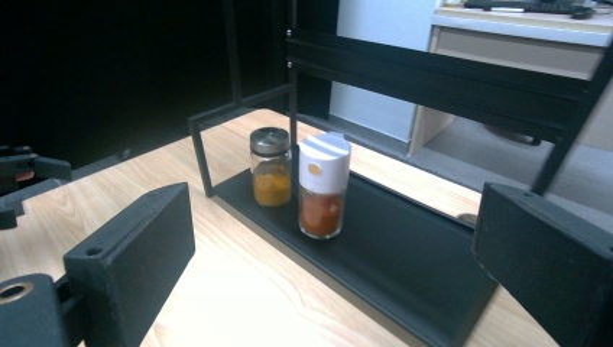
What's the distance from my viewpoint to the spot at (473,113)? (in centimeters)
The camera is 37.2 centimeters from the spot at (473,113).

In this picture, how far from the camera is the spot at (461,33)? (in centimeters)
It's 141.4 centimeters away.

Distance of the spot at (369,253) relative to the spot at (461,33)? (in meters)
That's roughly 1.381 meters.

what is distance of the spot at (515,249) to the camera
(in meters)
The camera is 0.081 meters from the spot at (515,249).

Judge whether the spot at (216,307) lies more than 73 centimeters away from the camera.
no

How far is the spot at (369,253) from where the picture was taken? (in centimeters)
Around 42.7 centimeters.

